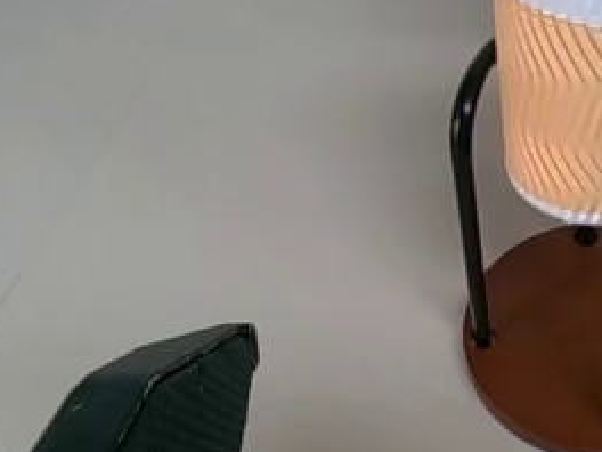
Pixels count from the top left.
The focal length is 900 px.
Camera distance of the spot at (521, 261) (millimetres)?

Around 345 mm.

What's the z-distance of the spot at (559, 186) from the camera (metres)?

The spot at (559, 186) sits about 0.257 m away.

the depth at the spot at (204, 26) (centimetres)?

It's about 50.2 cm away.

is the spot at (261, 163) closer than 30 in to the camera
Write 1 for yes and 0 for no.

1

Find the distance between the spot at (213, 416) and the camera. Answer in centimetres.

Somewhere near 9.2 cm.

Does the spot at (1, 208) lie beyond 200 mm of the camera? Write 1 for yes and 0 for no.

1

